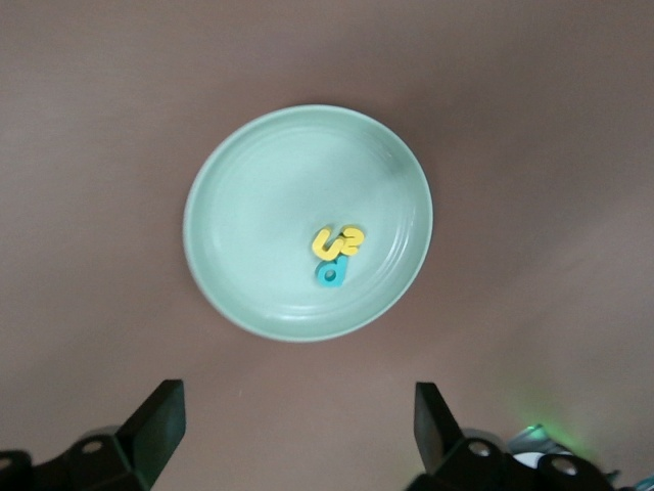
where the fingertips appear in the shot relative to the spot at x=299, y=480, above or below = above
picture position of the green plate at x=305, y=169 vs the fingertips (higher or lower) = higher
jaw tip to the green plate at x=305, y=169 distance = 0.198 metres
